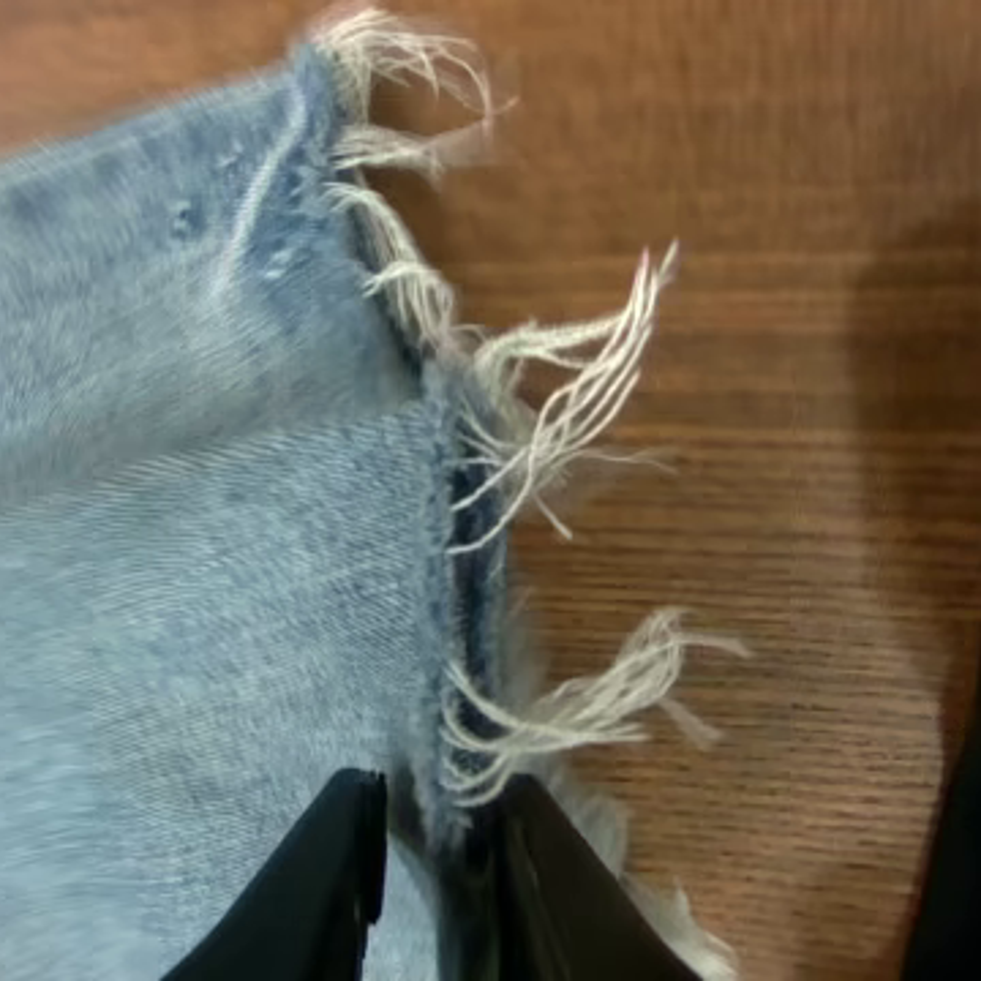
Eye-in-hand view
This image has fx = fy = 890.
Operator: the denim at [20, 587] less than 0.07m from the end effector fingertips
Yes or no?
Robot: no
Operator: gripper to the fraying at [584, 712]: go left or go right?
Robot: right
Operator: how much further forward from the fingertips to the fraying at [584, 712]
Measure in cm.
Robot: about 3.8cm
